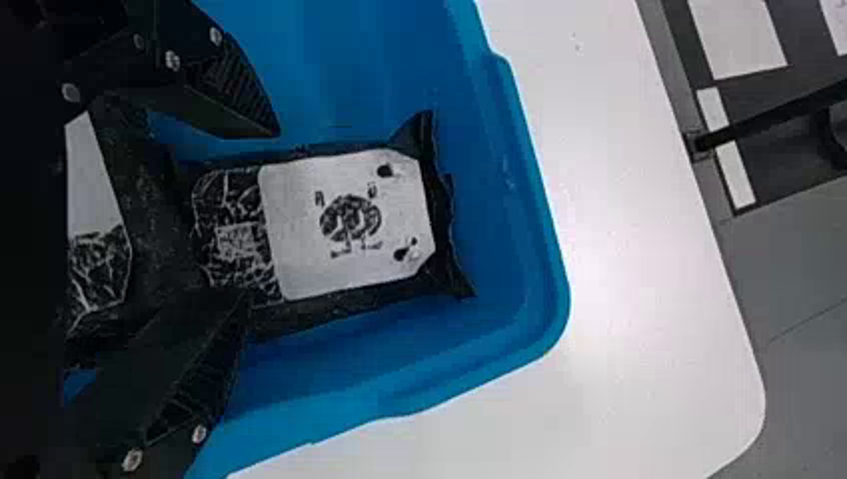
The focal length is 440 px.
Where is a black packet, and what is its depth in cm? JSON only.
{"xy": [224, 204], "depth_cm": 16.9}
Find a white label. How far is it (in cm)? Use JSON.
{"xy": [350, 240], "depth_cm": 17.9}
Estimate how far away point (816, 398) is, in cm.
136.0
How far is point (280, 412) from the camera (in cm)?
13.4
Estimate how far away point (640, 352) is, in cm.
26.4
